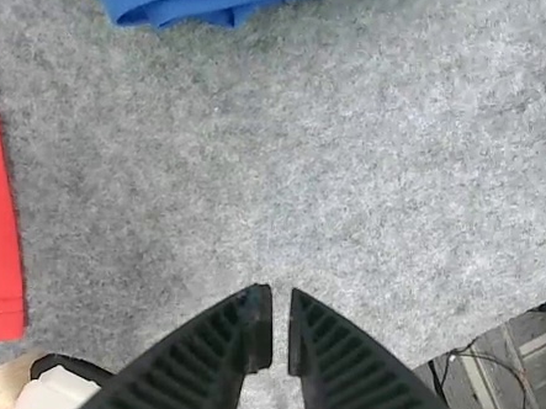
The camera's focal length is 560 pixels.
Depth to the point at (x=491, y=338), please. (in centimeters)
107.8 cm from the camera.

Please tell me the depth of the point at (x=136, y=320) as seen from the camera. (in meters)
Estimated at 0.254 m.

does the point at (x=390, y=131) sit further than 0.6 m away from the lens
no

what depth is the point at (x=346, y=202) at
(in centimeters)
That's 25.3 cm.

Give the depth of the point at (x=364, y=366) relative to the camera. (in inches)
Its depth is about 4.0 in.

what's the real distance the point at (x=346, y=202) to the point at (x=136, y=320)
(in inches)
I get 4.3 in.

